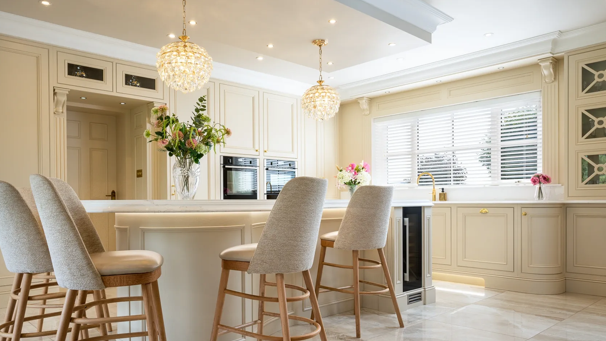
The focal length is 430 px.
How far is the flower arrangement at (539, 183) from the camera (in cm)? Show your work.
Edges: (540, 172), (540, 200)
Real size ≈ 28.6 cm
Apparent size = 200 − 172 = 28 px
Depth = focal length × real size ÷ apparent size = 430 × 28.6 ÷ 28 = 439.2 cm
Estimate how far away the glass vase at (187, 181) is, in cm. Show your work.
Edges: (186, 158), (186, 199)
Real size ≈ 24.5 cm
Apparent size = 199 − 158 = 41 px
Depth = focal length × real size ÷ apparent size = 430 × 24.5 ÷ 41 = 257.0 cm
